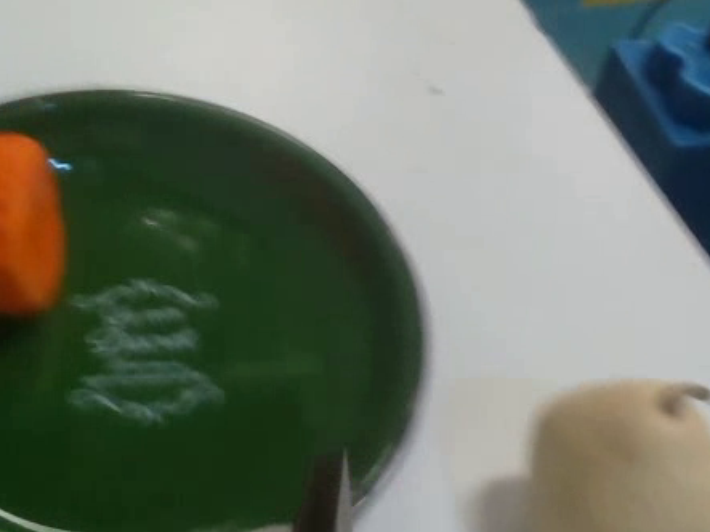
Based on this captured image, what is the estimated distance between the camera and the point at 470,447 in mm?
384

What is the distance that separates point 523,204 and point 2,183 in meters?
0.24

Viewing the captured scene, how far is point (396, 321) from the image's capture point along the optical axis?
0.38 metres

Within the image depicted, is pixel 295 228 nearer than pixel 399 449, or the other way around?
pixel 399 449

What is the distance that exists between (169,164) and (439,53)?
180 millimetres

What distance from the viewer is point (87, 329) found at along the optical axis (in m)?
0.38

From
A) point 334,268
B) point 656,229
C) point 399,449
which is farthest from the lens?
point 656,229

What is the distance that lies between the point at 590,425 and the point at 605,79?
79.4cm

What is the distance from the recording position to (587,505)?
306 mm

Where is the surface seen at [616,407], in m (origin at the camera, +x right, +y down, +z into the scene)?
(0.084, 0.046, 0.311)

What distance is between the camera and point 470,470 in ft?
1.24

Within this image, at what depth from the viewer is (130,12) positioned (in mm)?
502

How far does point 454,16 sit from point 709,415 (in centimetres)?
26.9

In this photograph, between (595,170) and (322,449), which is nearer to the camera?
(322,449)

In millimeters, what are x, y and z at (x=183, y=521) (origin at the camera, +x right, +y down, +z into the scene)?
(-59, 89, 336)

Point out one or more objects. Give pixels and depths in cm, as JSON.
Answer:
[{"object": "green plate", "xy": [266, 446], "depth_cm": 36.0}, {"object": "pale potato", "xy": [635, 491], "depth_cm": 29.8}]

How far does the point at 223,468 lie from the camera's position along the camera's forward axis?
351 millimetres

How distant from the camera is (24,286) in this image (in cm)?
35.3
